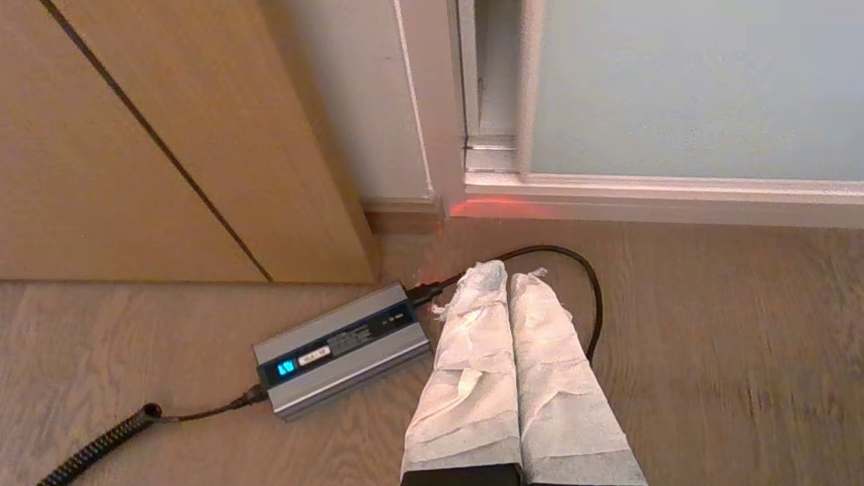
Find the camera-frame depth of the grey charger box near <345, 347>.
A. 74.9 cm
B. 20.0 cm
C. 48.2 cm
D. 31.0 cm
A
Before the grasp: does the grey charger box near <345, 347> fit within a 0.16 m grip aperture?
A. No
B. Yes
B
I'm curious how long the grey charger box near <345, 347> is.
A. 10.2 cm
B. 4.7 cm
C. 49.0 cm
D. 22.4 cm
D
